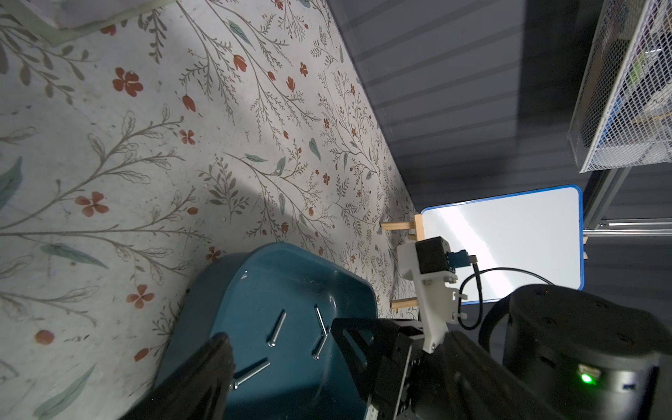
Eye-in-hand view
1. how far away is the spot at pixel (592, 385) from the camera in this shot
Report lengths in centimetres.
11.1 cm
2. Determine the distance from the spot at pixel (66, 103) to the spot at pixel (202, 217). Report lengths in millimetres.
96 mm
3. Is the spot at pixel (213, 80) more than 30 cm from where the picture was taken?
No
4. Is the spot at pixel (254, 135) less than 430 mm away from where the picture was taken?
Yes
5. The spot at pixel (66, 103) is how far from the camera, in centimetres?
13.2 cm
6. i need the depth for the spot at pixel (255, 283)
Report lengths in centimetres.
22.7 cm
